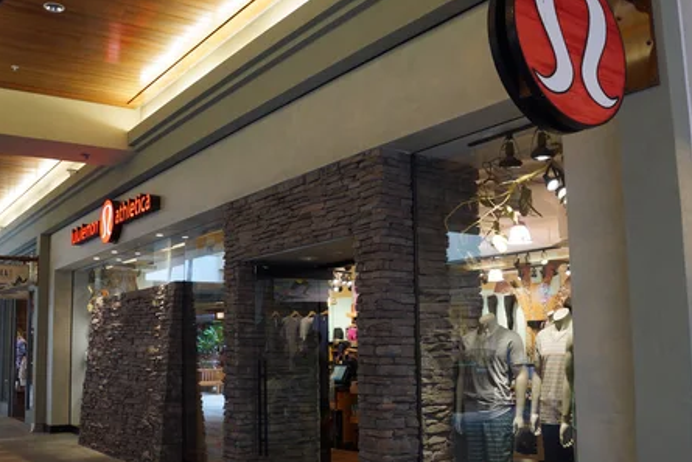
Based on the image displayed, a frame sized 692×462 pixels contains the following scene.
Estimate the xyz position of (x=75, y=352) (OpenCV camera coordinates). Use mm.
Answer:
(-4987, 2242, 14305)

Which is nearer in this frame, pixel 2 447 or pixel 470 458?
pixel 470 458

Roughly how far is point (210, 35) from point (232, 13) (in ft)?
1.75

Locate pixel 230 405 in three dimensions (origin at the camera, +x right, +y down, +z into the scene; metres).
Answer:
(-1.15, 1.75, 7.67)

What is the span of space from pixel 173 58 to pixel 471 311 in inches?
186

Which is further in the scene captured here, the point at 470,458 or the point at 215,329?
the point at 215,329

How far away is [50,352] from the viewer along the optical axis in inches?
562

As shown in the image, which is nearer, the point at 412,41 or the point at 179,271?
the point at 412,41

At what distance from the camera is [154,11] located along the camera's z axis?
283 inches

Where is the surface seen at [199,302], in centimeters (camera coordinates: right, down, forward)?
(-178, 87, 936)

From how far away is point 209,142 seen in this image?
8426 millimetres

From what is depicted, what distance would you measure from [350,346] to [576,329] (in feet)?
28.1

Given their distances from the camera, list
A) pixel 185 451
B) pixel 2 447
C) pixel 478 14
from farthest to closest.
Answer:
1. pixel 2 447
2. pixel 185 451
3. pixel 478 14

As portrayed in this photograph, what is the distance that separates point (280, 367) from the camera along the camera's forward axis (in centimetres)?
782

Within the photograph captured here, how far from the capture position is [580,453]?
4135 mm

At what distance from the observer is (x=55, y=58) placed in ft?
27.3

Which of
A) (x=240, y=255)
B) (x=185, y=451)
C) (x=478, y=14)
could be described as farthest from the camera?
(x=185, y=451)

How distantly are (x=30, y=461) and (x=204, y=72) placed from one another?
20.4ft

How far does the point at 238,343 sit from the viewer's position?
7580mm

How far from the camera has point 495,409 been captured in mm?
5168

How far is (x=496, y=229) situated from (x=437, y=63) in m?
1.23

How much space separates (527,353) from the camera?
4.92 meters

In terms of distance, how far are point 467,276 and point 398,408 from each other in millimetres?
1089
